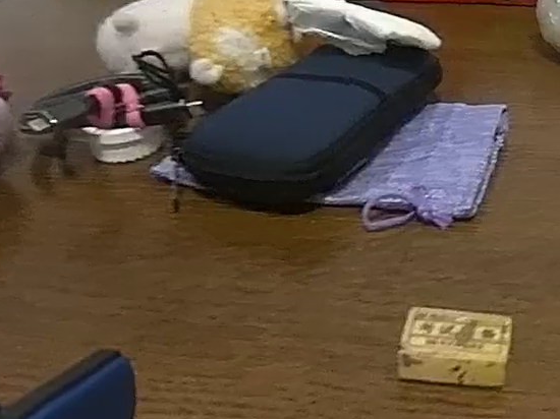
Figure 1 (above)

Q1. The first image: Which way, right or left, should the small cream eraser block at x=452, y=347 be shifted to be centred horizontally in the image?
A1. left

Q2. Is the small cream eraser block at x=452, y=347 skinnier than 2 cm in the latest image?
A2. No.

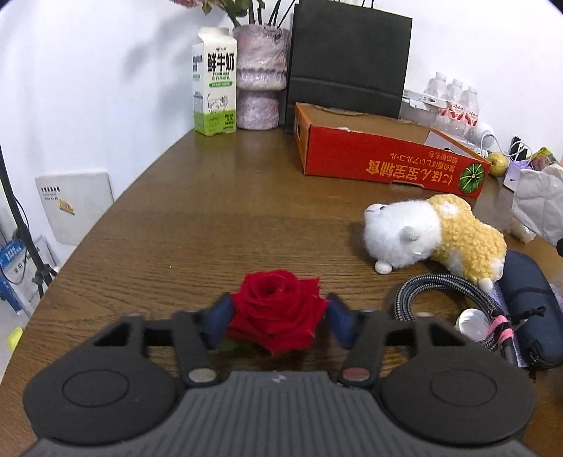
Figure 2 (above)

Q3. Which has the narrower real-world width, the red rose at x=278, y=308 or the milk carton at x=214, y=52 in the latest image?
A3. red rose

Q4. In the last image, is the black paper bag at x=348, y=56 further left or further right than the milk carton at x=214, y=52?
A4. right

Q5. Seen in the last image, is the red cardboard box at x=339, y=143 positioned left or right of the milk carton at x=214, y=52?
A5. right

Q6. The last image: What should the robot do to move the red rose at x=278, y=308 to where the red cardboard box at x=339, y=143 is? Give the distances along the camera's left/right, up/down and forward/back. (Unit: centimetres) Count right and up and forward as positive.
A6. 8, 15, 19

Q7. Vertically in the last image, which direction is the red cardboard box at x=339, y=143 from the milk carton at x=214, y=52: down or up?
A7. down

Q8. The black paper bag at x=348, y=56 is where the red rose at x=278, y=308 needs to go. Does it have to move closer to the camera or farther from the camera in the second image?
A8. farther

